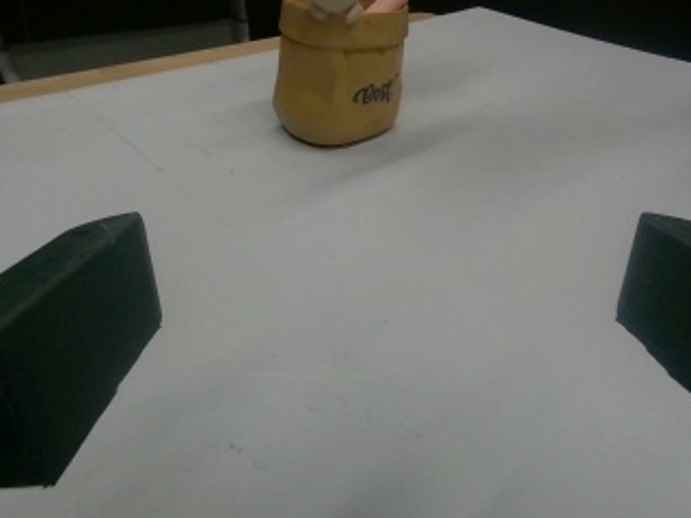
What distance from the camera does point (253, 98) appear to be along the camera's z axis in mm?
361

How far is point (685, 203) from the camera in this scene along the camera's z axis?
0.872ft

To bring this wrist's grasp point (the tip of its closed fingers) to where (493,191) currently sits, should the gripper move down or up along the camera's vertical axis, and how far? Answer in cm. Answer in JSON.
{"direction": "up", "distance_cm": 3.5}

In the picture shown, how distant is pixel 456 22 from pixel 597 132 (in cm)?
31.3

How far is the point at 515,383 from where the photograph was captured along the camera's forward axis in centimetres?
16.5

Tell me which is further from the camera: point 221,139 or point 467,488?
point 221,139

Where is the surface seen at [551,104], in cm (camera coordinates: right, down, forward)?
(17.0, -12.7, 37.7)

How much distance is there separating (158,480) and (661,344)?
0.430 ft

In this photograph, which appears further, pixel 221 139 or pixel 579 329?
pixel 221 139

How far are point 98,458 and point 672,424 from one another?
0.184 metres

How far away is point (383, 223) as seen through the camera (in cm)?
23.9

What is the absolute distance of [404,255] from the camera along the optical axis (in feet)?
0.718

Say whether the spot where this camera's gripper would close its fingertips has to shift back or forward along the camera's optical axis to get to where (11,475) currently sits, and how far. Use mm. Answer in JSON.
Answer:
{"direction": "back", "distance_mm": 48}

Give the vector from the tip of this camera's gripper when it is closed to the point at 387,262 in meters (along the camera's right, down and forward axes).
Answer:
(0.010, 0.006, 0.107)

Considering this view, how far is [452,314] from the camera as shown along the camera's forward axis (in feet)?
0.626

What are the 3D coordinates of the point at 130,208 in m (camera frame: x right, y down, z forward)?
(-0.108, -0.026, 0.241)

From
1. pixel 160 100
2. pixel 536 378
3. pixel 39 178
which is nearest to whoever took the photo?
pixel 536 378

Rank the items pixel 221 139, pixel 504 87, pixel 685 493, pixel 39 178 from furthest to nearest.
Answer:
pixel 504 87
pixel 221 139
pixel 39 178
pixel 685 493

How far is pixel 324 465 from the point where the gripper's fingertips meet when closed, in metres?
0.075

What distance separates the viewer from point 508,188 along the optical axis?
0.271 m

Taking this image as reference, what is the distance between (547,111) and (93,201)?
0.327 metres

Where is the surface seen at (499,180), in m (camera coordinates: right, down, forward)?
(0.093, -0.047, 0.278)

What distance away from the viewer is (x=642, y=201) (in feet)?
0.871

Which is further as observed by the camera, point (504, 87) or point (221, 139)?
point (504, 87)

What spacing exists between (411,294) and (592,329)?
0.246 feet

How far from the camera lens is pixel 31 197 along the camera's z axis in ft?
0.804

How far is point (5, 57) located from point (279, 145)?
147.3cm
